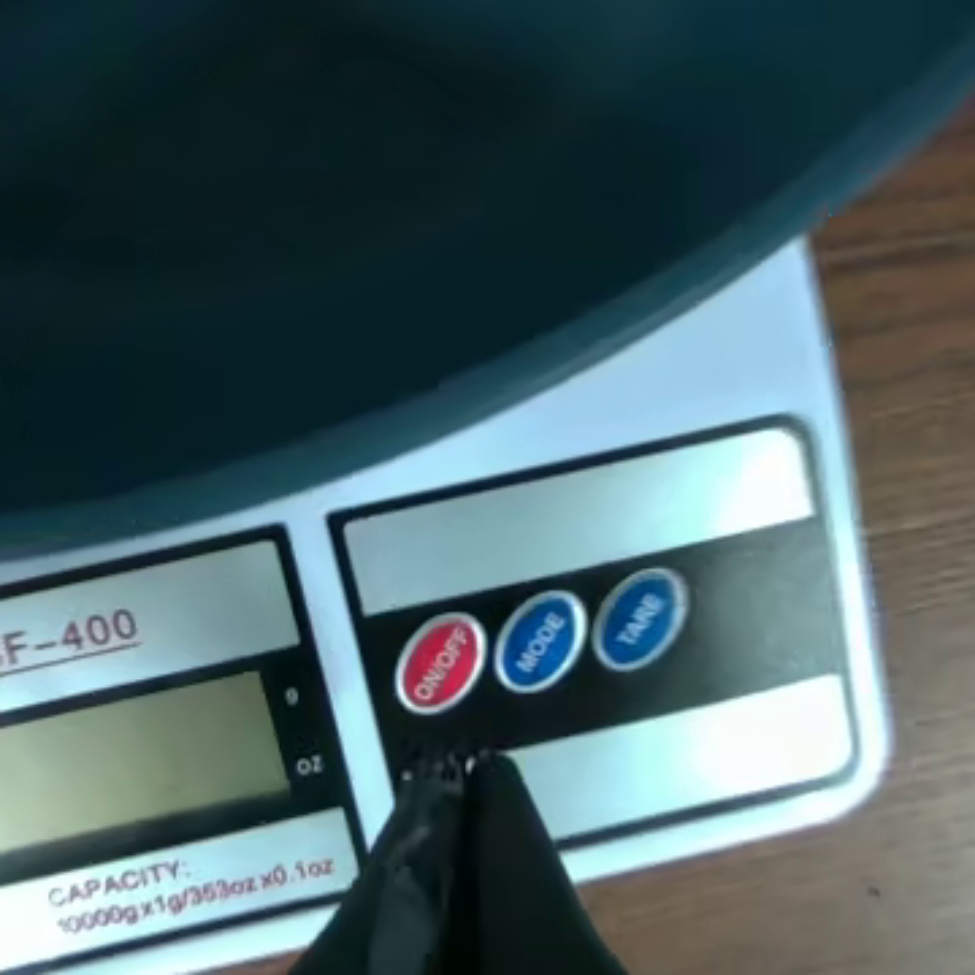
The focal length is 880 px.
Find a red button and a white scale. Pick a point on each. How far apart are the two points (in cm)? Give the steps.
Red button: pixel (442, 664), depth ≈ 12.4 cm
White scale: pixel (765, 732), depth ≈ 12.9 cm
Difference in the image plane ≈ 4.8 cm
Depth difference = 12.9 − 12.4 = 0.5 cm
Total distance = √(difference in the image plane² + depth difference²) = √(4.8² + 0.5²) = 4.8 cm
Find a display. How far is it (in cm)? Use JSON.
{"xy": [104, 773], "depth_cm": 12.3}
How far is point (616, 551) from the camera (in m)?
0.124
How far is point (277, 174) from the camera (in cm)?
10.9
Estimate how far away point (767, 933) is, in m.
0.145
